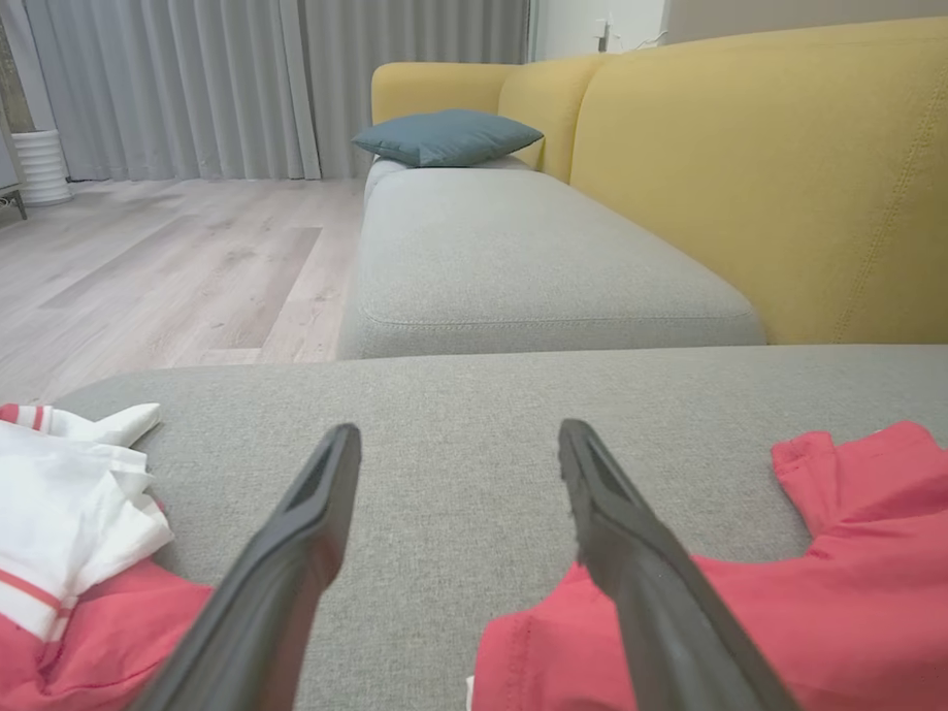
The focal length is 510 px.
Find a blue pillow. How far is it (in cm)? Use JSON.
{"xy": [446, 137], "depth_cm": 156.9}
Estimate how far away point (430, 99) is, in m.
2.555
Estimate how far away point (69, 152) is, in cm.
322.2
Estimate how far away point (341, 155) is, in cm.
346.9
